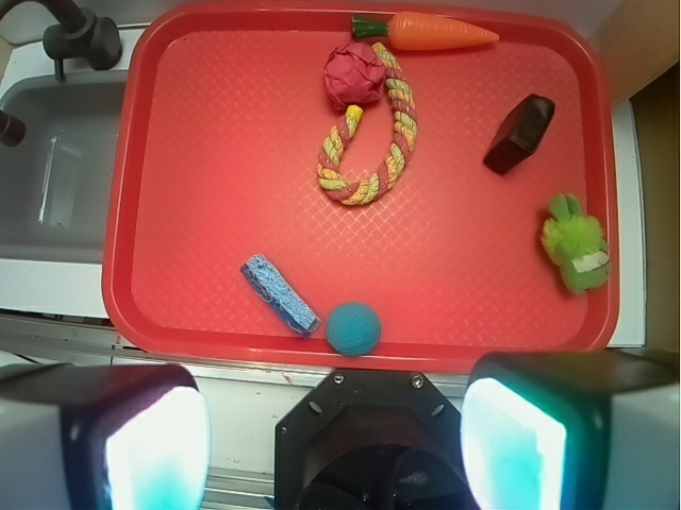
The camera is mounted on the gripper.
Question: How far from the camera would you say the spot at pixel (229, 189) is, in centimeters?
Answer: 28.7 centimeters

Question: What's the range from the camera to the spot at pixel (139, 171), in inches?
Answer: 11.4 inches

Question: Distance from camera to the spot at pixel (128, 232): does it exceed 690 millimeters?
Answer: no

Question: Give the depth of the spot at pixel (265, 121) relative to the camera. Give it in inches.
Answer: 11.5 inches

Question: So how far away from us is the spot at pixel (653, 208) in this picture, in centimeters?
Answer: 26.7 centimeters

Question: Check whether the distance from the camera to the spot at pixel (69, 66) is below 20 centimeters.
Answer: no

